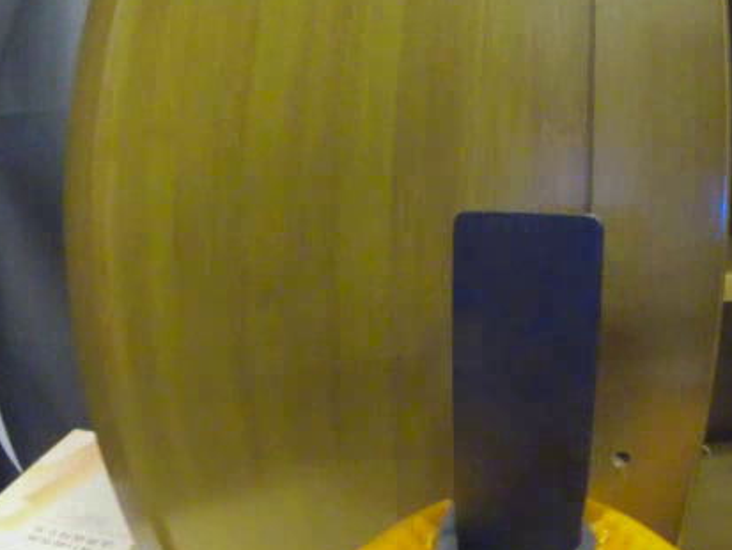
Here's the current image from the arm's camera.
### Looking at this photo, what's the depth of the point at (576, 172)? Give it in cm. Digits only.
14.1

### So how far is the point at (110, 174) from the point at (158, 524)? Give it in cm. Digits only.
19.8

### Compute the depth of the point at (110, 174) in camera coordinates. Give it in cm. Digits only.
22.9

